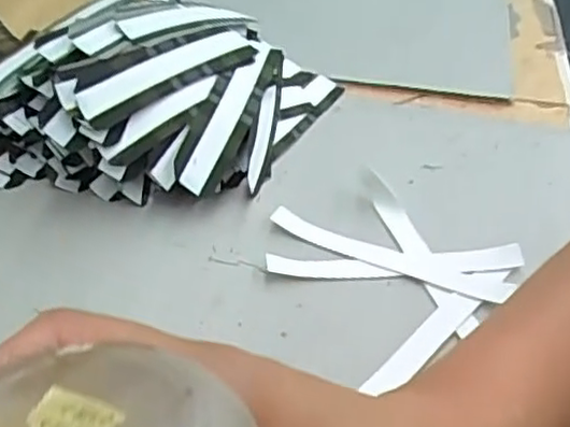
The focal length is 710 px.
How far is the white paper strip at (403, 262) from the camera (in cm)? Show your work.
Edges: (270, 217), (509, 297)
Real span ≈ 14.4 cm
Apparent span = sqrt((509 - 270)^2 + (297 - 217)^2) = 252 px
Depth = focal length * real span / apparent span = 710 * 14.4 / 252 = 40.6 cm
